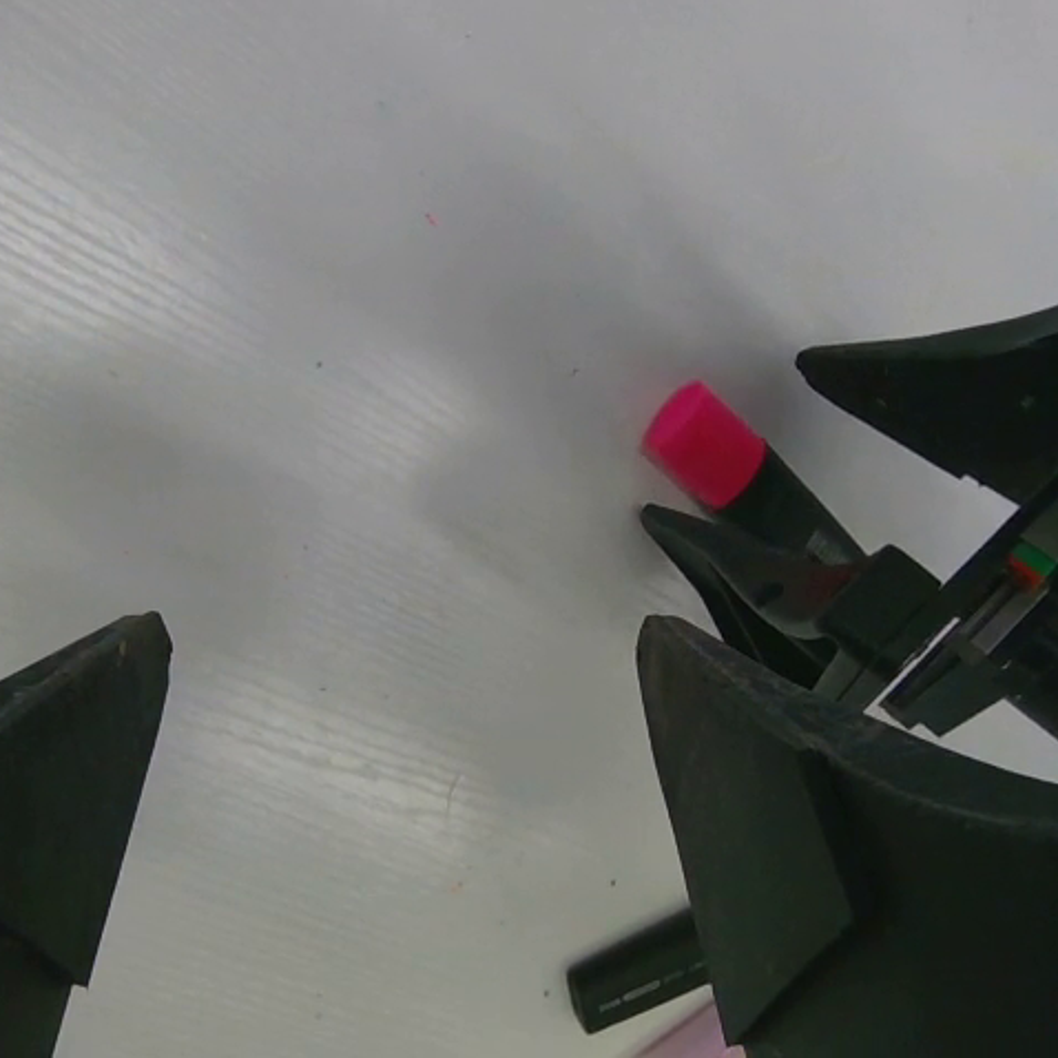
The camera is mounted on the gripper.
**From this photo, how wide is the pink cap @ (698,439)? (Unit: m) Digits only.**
0.035

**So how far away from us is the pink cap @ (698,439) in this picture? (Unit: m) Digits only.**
0.259

